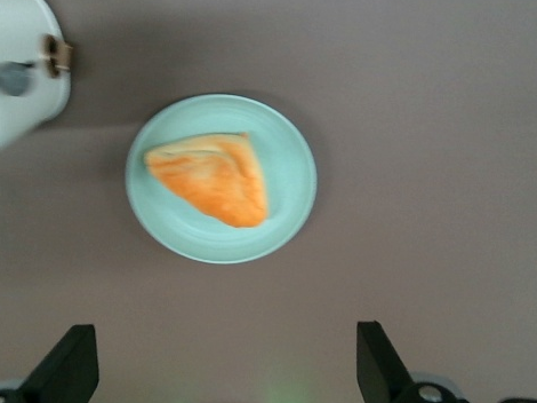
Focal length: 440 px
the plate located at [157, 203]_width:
20.3 cm
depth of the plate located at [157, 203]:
49.1 cm
